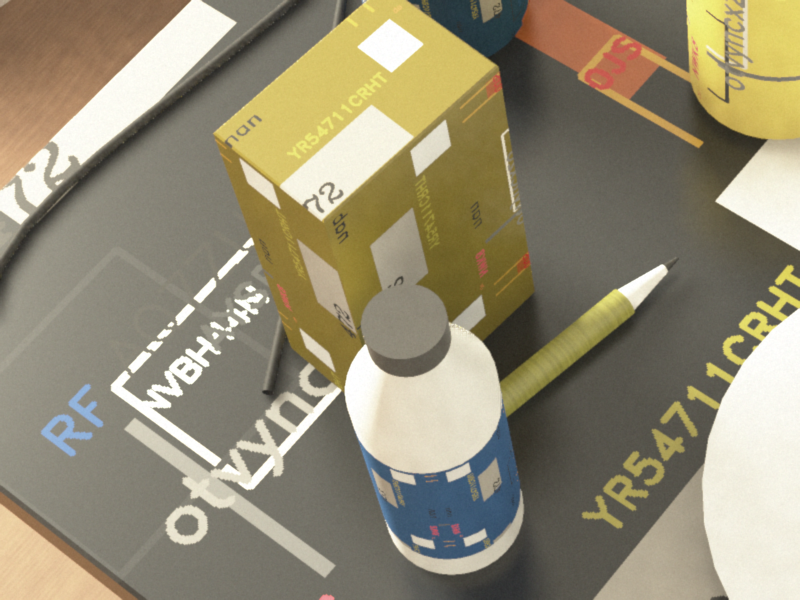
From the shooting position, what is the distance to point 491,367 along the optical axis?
78.0 centimetres

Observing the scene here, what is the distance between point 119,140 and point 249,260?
9.2 centimetres

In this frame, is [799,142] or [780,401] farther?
[799,142]

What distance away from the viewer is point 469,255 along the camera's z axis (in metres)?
0.86

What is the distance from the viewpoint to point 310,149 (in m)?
0.78

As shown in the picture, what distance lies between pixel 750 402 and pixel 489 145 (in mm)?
154

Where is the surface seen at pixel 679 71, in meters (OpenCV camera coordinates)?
(0.126, -0.103, 0.971)

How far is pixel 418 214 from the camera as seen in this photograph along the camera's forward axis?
2.648ft

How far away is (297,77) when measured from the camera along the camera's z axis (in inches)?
31.28

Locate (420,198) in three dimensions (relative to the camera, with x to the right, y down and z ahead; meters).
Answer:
(0.008, -0.038, 0.801)

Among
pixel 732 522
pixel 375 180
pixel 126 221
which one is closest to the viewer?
pixel 375 180

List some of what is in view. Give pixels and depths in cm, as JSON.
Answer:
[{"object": "bottle", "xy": [434, 433], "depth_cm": 76.5}, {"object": "box", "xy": [380, 182], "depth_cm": 77.3}]

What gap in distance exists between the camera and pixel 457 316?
88.2cm

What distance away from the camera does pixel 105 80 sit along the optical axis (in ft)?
6.71

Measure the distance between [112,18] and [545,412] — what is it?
128.0 centimetres

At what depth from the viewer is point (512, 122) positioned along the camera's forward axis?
3.181 feet

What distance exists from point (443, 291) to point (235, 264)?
0.423ft

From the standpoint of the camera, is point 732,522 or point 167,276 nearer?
point 732,522
